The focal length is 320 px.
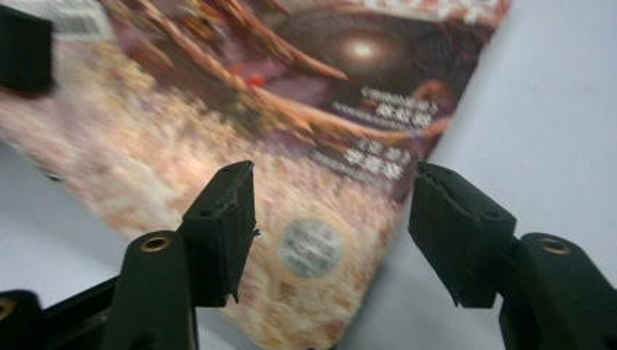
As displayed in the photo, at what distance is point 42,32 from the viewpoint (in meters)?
0.102

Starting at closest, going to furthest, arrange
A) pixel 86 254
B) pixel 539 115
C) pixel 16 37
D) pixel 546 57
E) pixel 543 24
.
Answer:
pixel 16 37
pixel 86 254
pixel 539 115
pixel 546 57
pixel 543 24

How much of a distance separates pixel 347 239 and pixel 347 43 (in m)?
0.129

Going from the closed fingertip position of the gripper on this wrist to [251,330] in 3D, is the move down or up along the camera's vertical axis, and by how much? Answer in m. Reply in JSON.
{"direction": "down", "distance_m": 0.043}

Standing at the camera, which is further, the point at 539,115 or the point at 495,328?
the point at 539,115

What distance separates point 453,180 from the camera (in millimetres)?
82

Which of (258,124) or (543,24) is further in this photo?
(543,24)

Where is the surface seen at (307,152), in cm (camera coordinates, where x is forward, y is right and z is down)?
(14.2, 0.0, -1.0)

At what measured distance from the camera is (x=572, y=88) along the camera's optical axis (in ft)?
0.566

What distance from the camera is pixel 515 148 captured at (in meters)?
0.150

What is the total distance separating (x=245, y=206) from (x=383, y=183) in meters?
0.063

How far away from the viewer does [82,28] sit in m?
0.136

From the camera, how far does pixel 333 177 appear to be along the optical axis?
0.434 ft

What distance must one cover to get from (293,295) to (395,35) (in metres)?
0.161

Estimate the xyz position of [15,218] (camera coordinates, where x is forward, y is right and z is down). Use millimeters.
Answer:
(139, -130, 19)

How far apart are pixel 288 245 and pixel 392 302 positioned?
42mm

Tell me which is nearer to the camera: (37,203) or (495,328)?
(495,328)

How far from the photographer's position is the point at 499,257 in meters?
0.066

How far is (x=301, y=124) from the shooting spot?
0.153m

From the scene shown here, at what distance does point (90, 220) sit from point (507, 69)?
0.760ft

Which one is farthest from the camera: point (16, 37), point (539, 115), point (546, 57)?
point (546, 57)

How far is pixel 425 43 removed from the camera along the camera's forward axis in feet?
0.598

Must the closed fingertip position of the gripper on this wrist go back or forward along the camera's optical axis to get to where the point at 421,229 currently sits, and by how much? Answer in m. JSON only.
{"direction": "back", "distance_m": 0.024}

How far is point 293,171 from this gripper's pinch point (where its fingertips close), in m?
0.030

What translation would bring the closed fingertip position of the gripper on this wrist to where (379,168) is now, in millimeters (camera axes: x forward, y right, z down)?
(20, 21, -9)

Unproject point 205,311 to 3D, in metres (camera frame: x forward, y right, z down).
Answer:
(0.112, -0.036, 0.048)

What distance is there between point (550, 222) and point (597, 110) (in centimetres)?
8.1
